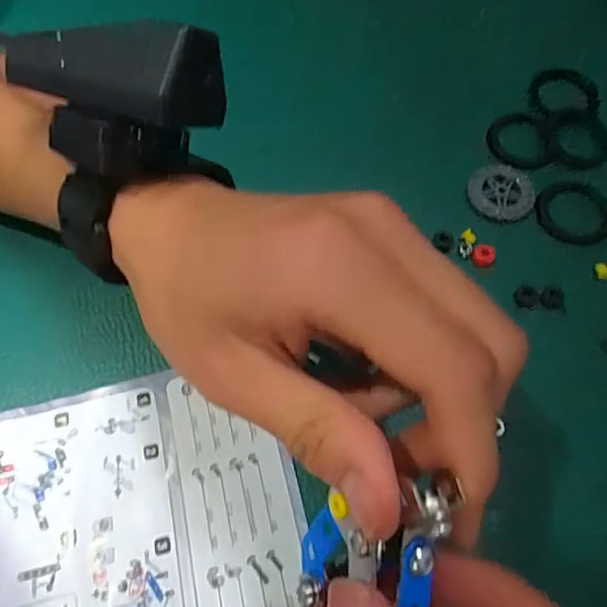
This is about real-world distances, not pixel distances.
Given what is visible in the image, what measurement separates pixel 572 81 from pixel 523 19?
1.234 feet

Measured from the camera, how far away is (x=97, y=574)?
0.195 metres

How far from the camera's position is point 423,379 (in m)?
0.120

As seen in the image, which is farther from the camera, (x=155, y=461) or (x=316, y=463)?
(x=155, y=461)

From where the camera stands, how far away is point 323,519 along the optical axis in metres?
0.144

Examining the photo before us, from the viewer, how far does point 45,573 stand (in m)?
0.196

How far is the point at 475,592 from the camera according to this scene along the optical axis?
0.422ft

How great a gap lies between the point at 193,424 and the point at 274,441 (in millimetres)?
35

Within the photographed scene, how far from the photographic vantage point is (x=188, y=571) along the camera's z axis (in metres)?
0.196

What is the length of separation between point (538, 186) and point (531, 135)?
3.3cm

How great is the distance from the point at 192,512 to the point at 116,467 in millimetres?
37

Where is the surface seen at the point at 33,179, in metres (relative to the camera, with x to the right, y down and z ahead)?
(-0.101, -0.046, 0.193)

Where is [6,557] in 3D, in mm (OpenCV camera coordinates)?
(-114, 98, 199)

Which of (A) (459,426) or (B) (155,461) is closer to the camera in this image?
(A) (459,426)

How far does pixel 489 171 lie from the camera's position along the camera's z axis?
0.272 meters

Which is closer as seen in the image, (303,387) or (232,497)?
(303,387)

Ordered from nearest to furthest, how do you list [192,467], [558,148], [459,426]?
[459,426], [192,467], [558,148]

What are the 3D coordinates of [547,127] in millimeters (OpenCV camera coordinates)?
(136, -98, 289)

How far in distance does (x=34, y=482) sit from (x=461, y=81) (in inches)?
26.31

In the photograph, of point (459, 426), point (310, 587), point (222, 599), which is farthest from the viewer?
point (222, 599)

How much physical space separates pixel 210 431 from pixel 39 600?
8.5 centimetres

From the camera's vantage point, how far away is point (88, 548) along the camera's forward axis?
199 millimetres

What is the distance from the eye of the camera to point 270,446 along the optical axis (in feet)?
0.708
